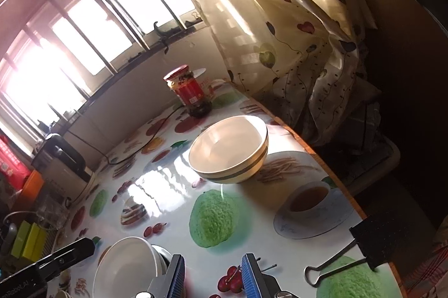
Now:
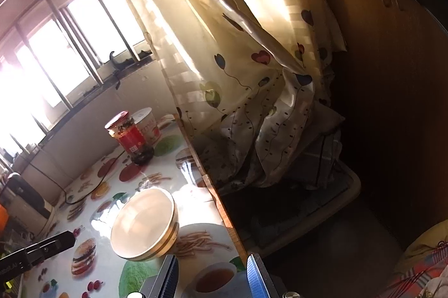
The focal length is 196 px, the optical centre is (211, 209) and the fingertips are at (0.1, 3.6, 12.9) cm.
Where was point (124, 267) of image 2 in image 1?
[196, 202]
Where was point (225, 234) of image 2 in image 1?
[311, 159]
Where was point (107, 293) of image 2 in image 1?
[172, 235]
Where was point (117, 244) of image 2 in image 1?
[198, 167]
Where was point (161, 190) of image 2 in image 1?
[243, 118]
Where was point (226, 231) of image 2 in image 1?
[311, 157]
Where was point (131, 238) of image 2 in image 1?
[213, 160]
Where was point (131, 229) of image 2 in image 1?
[211, 153]
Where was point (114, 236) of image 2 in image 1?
[192, 160]
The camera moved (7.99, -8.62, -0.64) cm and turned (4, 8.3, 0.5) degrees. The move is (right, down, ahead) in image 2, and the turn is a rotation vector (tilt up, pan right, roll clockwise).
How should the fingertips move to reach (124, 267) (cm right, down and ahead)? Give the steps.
Match in image 1: (196, 202)
Lens distortion: too large to triangulate
Estimated depth ≈ 29.4 cm
Right of the camera ≈ -14.5 cm
Down from the camera ≈ 9.7 cm
Offset = (right, down, depth) − fingertips = (-14.5, 9.7, 29.4) − (0.1, 3.6, 12.9) = (-14.6, 6.1, 16.5) cm
If I closed now, would that point be between the fingertips? no
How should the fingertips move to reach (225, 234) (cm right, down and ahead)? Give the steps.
Match in image 1: (311, 159)
Lens distortion: too large to triangulate
Estimated depth ≈ 26.2 cm
Right of the camera ≈ 1.9 cm
Down from the camera ≈ 3.5 cm
Offset = (right, down, depth) − fingertips = (1.9, 3.5, 26.2) − (0.1, 3.6, 12.9) = (1.8, -0.1, 13.3) cm
If I closed now, would that point be between the fingertips? no
